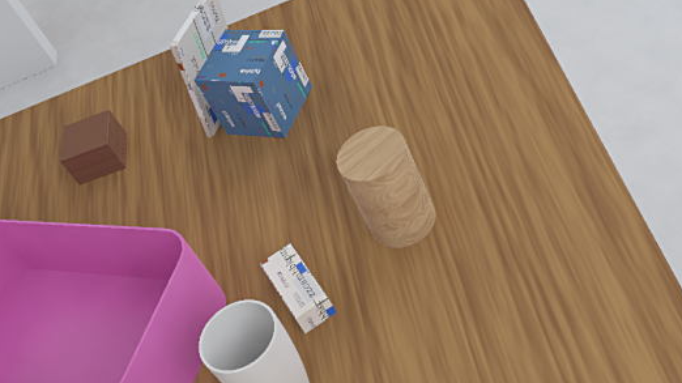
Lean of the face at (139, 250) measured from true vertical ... 0 deg
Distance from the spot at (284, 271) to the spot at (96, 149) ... 26 cm
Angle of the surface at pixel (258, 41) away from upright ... 90 deg
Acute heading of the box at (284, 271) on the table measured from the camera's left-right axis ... 62 deg
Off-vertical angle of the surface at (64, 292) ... 90 deg
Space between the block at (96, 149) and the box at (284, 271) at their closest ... 23 cm
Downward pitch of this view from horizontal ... 45 deg
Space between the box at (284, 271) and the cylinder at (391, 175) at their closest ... 6 cm
